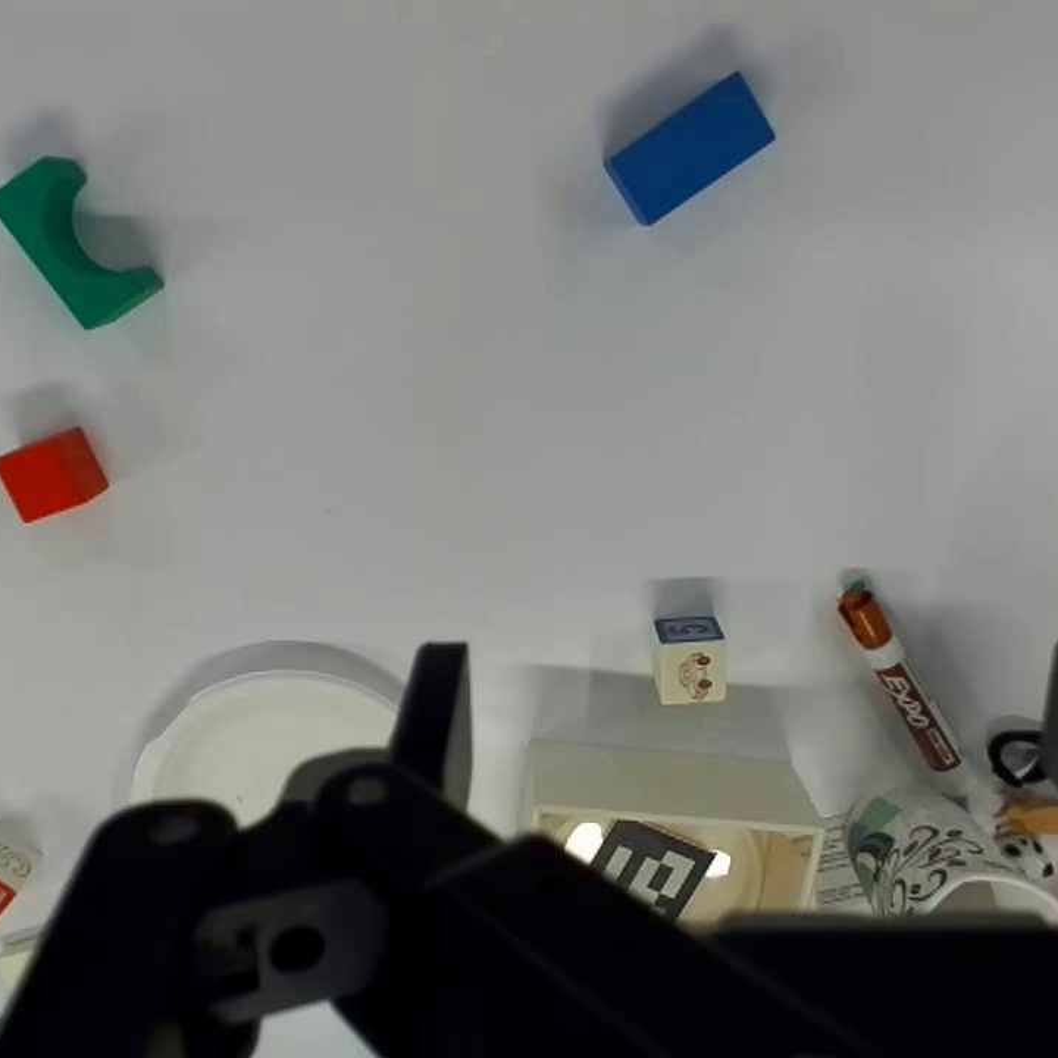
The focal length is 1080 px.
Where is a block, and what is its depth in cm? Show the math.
Pixel: (713, 134)
Edges: (624, 195), (757, 104)
Apparent span = sqrt((757 - 624)^2 + (195 - 104)^2) = 161 px
Physical span ≈ 6.3 cm
Depth = focal length * physical span / apparent span = 1080 * 6.3 / 161 = 42.3 cm
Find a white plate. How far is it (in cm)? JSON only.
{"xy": [276, 717], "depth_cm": 51.4}
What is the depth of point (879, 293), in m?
0.47
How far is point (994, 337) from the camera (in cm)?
48.0
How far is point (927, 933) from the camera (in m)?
0.10
